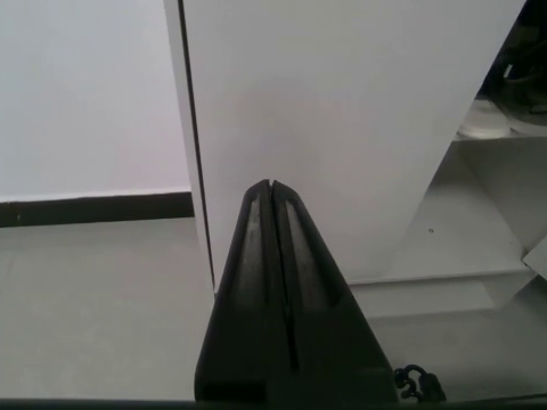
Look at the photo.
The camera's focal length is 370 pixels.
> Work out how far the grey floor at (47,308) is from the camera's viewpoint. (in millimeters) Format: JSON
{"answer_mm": 545}
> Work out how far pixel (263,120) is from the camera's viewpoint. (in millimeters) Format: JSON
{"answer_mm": 272}
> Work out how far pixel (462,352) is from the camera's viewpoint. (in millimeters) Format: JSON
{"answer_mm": 568}
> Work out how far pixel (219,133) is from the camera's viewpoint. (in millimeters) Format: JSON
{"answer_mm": 275}
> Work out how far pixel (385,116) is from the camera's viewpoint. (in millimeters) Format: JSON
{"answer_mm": 287}
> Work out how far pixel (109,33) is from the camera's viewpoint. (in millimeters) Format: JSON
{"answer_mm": 432}
